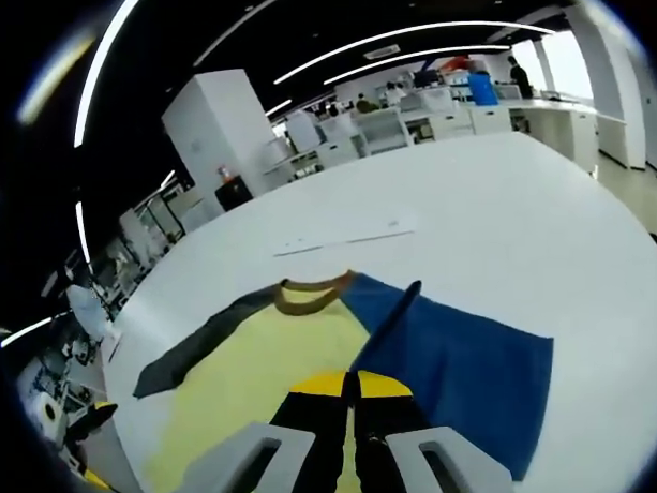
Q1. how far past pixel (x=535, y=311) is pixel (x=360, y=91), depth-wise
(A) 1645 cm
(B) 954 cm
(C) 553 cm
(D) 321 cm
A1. (C) 553 cm

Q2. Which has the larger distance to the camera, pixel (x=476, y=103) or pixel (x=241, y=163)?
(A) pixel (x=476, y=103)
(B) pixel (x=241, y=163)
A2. (B) pixel (x=241, y=163)

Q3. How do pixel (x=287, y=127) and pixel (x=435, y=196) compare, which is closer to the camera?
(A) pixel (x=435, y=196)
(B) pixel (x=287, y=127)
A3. (A) pixel (x=435, y=196)

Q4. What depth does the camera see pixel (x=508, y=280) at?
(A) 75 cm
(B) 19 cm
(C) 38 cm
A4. (B) 19 cm

